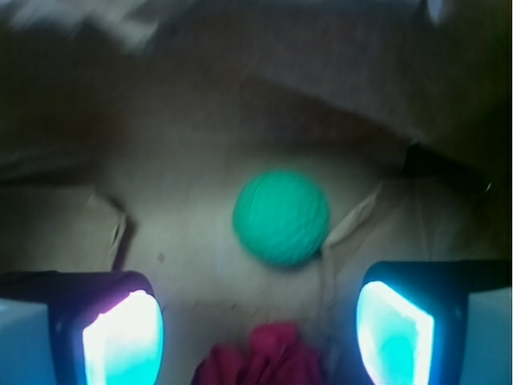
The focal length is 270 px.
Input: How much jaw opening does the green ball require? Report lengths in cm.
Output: In reality, the green ball is 3.8 centimetres wide.
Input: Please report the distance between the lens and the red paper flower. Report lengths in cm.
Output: The distance from the camera to the red paper flower is 9.8 centimetres.
